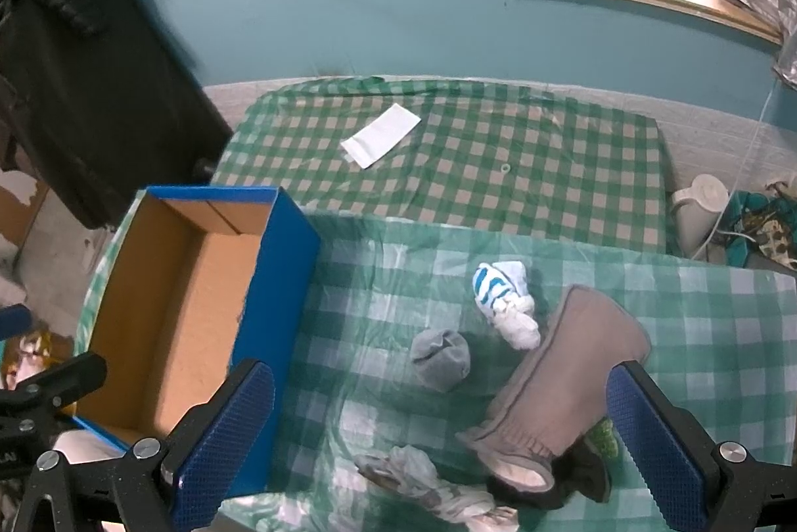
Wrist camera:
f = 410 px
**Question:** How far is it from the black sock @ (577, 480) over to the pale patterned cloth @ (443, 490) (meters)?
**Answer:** 0.114 metres.

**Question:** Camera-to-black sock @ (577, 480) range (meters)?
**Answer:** 0.288 metres.

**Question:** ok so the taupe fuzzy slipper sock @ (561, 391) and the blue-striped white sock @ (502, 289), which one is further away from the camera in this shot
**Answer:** The blue-striped white sock.

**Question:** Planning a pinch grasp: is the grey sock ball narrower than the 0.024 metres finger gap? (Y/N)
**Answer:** N.

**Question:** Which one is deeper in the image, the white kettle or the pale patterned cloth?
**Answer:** The white kettle.

